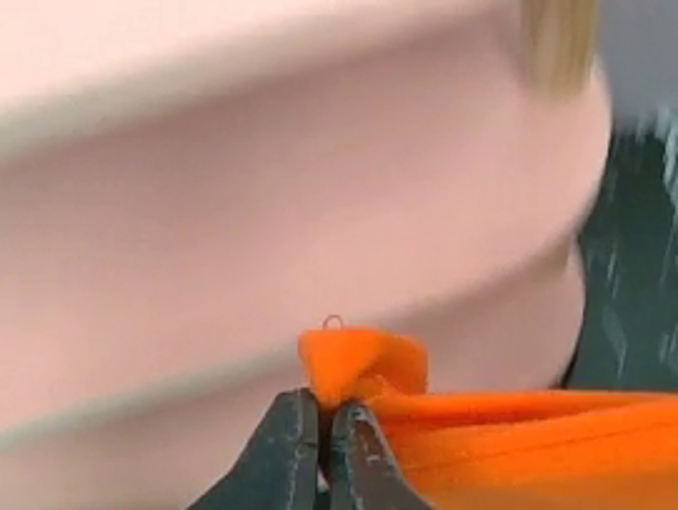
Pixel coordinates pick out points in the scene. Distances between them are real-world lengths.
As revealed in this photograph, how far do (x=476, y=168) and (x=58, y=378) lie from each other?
193 mm

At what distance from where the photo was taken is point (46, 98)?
24.8 cm

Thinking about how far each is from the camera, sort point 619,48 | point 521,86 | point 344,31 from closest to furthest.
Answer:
1. point 344,31
2. point 521,86
3. point 619,48

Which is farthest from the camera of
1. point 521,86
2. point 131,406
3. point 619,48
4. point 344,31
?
point 619,48

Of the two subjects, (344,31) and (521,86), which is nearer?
(344,31)

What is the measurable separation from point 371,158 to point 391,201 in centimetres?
2.4

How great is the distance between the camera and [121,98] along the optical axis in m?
0.251

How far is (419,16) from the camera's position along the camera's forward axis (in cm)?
25.3

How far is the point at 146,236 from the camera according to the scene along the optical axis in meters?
0.423

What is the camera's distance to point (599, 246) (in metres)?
0.604

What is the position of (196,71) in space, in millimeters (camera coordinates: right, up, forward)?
(-36, 46, 250)

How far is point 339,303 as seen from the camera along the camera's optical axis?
391 millimetres

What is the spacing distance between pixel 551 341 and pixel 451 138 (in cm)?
17.6

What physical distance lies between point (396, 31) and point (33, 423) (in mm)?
231

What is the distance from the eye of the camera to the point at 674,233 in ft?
1.966

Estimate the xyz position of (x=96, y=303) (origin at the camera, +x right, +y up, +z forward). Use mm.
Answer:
(-102, -21, 410)

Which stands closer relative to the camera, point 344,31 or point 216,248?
point 344,31

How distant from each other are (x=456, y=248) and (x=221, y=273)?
0.098 metres

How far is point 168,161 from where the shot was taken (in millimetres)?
442

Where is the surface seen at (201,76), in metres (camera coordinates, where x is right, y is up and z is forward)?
(-0.035, 0.045, 0.251)

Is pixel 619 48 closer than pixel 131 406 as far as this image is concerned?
No

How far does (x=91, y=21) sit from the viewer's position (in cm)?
25.7

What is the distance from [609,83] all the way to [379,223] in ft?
0.858
